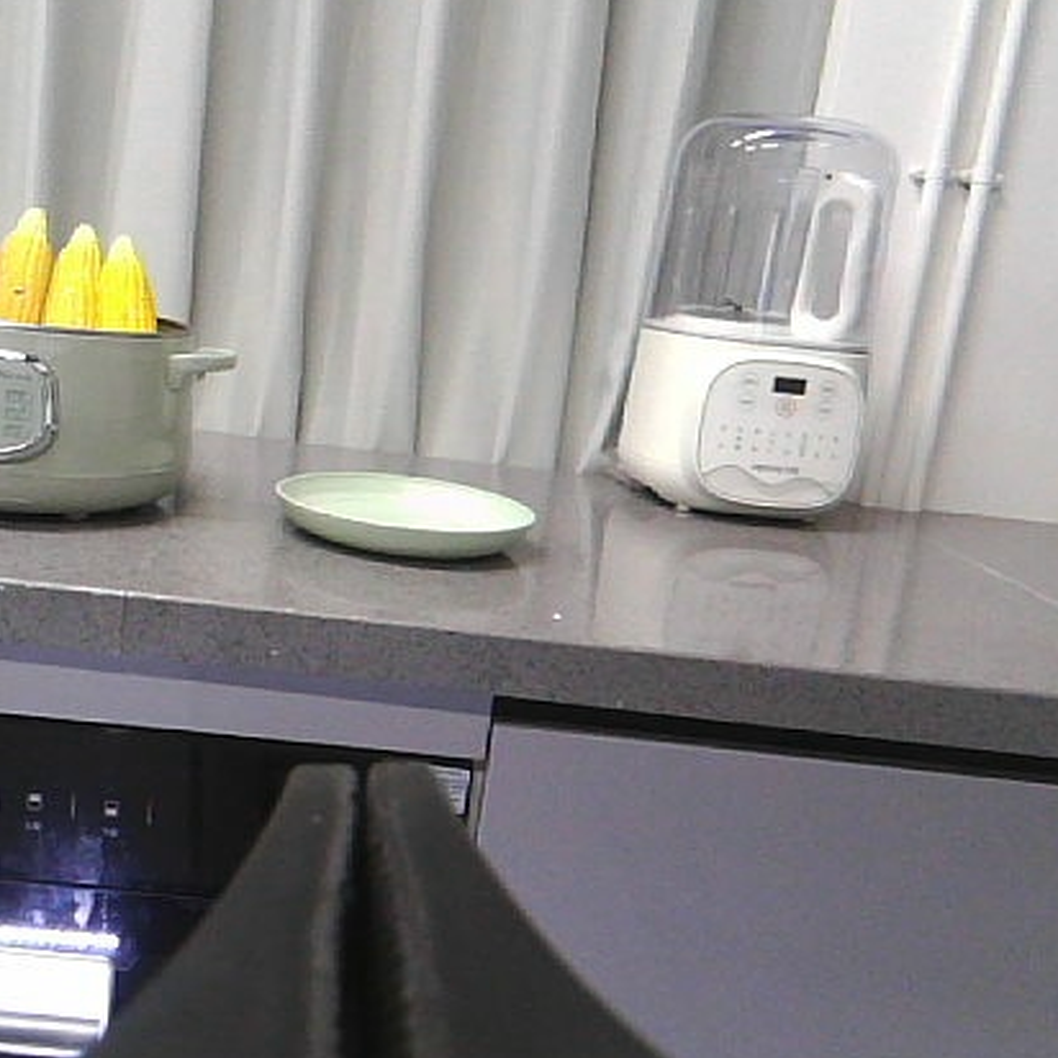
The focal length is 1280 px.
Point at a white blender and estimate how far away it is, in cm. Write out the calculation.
Pixel: (753, 355)
Opposite edges: (728, 512), (788, 118)
Size in pixels = sqrt((788 - 728)**2 + (512 - 118)**2) = 399 px
True size ~ 35.5 cm
Distance = focal length * true size / size in pixels = 1280 * 35.5 / 399 = 113.9 cm
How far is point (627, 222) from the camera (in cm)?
132.5
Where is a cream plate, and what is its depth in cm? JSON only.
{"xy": [399, 504], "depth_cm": 102.5}
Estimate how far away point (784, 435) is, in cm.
115.8
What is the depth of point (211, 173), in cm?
131.4
